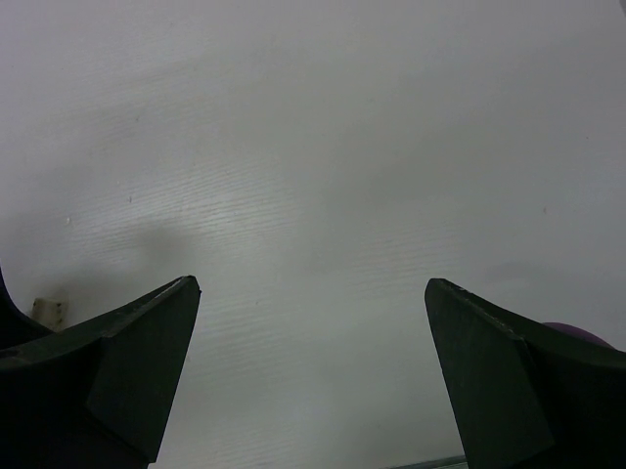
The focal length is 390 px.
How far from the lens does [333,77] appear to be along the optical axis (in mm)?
297

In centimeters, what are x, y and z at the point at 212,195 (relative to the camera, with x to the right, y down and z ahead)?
(-7.3, -2.8, 29.0)

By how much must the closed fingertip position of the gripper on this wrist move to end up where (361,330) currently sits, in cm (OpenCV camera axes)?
(3.5, 4.5, 11.1)

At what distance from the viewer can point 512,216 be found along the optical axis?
0.863ft

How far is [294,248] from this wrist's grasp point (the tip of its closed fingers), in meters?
0.127

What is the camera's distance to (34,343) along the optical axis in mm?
85

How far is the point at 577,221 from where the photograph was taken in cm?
25.8

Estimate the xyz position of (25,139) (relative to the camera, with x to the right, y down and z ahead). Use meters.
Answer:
(-0.236, -0.078, 0.317)

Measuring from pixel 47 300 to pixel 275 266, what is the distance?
0.175 meters

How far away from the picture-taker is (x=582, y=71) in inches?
10.87

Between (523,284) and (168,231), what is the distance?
0.253 meters

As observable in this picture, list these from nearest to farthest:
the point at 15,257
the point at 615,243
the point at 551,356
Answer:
the point at 551,356 < the point at 615,243 < the point at 15,257

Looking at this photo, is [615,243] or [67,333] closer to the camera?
[67,333]

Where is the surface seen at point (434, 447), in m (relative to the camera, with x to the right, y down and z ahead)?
(0.080, 0.136, 0.243)

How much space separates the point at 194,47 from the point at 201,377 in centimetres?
25.9

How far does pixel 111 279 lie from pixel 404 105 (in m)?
0.254

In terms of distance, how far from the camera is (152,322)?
0.361ft

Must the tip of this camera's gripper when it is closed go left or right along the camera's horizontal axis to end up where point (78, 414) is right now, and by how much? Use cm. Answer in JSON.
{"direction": "left", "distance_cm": 4.6}

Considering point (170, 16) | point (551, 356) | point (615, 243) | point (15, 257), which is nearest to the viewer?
point (551, 356)

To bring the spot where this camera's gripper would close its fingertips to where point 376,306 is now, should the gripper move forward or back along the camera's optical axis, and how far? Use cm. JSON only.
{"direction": "forward", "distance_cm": 11.3}

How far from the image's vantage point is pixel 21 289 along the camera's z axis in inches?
11.52

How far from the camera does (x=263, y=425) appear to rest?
25.6cm

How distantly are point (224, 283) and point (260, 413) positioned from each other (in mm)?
92

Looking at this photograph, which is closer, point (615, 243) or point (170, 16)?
point (615, 243)

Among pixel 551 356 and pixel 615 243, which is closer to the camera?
pixel 551 356

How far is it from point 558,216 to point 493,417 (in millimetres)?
215

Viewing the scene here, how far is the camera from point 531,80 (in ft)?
0.915
